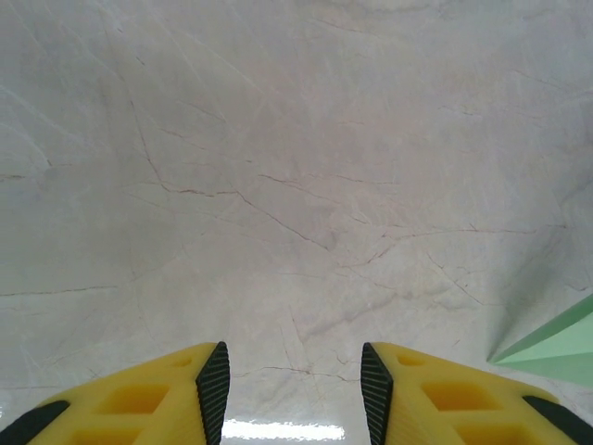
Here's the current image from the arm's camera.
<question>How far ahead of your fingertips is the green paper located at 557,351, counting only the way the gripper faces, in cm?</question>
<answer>10.4 cm.</answer>
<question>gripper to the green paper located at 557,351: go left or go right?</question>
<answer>Right.</answer>
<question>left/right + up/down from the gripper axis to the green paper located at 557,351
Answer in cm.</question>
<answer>17.2 cm right / 10.4 cm down.</answer>
